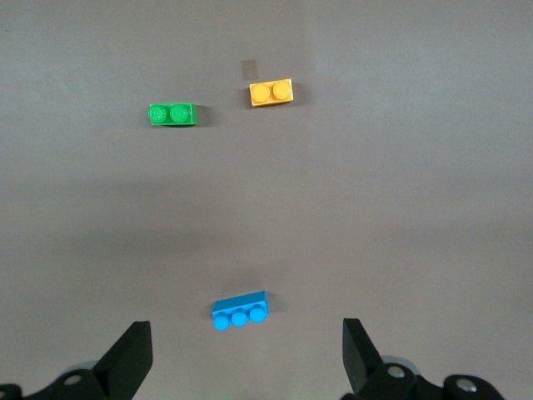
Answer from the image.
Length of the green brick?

approx. 69 mm

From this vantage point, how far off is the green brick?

approx. 469 mm

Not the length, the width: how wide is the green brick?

approx. 31 mm

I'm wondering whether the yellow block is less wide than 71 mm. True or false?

true

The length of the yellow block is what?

approx. 60 mm

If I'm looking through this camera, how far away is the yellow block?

approx. 473 mm

